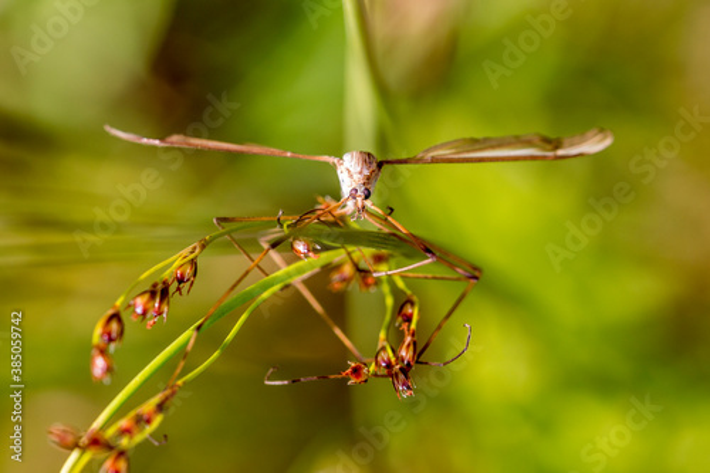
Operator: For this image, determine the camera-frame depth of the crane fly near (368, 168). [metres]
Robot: 0.067 metres
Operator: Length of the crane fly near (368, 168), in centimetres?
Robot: 4.1 centimetres
